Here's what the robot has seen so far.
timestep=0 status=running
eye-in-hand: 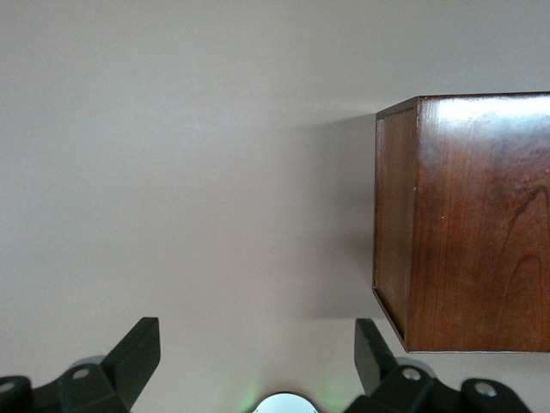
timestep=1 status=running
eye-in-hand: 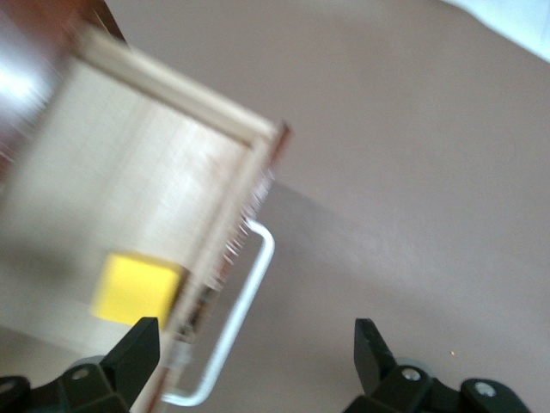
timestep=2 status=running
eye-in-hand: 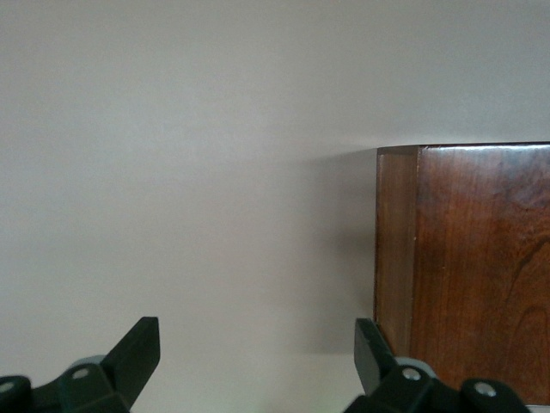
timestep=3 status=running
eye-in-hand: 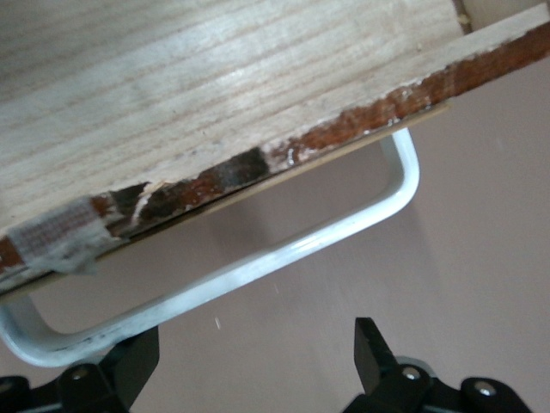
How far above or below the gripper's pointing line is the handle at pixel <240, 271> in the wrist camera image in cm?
Moving 4.2 centimeters up aligns it.

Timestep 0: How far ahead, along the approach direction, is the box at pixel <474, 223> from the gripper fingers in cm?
I'd say 26.3 centimeters.

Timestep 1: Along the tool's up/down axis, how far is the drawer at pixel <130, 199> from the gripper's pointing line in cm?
A correction of 6.0 centimeters up.

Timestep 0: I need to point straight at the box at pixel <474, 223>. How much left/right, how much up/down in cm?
You'd go 26.1 centimeters right and 2.3 centimeters up.

